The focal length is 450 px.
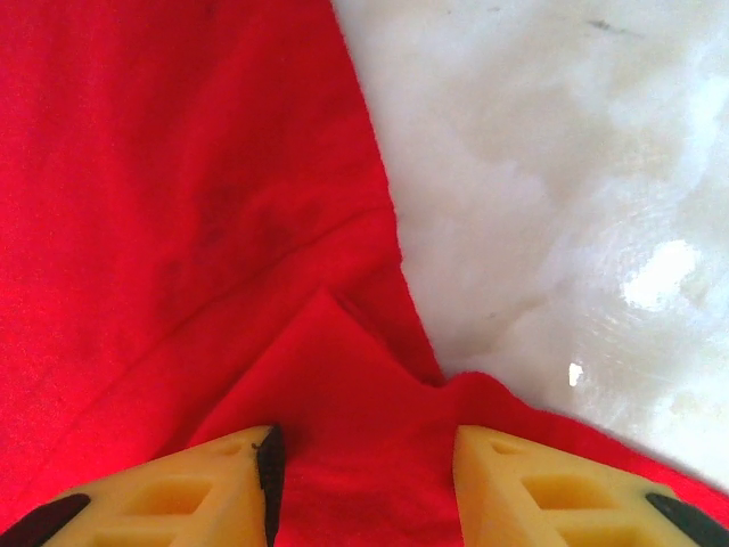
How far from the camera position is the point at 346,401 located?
0.091m

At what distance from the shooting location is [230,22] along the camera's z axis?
0.083 metres

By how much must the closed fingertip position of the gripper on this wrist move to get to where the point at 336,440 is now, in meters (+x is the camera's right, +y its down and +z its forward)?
(-0.006, -0.002, -0.001)

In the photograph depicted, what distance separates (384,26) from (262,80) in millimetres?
24

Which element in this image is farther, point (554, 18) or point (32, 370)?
point (32, 370)

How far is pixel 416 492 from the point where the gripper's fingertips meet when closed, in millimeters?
15

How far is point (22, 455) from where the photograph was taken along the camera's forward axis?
112 millimetres

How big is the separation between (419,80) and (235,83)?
0.035 m

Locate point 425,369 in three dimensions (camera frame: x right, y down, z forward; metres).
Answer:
(0.012, 0.018, 0.090)

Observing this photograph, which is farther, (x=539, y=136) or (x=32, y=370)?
(x=32, y=370)

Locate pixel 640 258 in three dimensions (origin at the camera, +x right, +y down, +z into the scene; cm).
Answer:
(5.0, -0.4, 8.1)

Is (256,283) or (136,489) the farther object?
(256,283)

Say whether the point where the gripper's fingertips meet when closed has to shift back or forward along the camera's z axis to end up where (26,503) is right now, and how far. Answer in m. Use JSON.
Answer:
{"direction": "forward", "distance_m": 0.023}

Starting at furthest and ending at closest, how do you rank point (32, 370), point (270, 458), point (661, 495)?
1. point (32, 370)
2. point (270, 458)
3. point (661, 495)

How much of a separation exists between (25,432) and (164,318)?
52 millimetres

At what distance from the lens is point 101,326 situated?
100mm

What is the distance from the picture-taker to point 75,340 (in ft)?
0.335

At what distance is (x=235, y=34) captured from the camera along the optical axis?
8.3 centimetres

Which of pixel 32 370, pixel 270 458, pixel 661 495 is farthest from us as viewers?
pixel 32 370

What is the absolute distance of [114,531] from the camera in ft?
0.191

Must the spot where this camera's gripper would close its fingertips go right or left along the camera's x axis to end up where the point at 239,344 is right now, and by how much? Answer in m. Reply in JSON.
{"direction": "left", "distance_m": 0.027}

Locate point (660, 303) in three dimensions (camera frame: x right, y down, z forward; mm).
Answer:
(55, 5, 82)

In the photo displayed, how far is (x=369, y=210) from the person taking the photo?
85mm

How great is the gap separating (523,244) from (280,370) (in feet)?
0.177

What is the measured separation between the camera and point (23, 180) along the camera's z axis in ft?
0.310
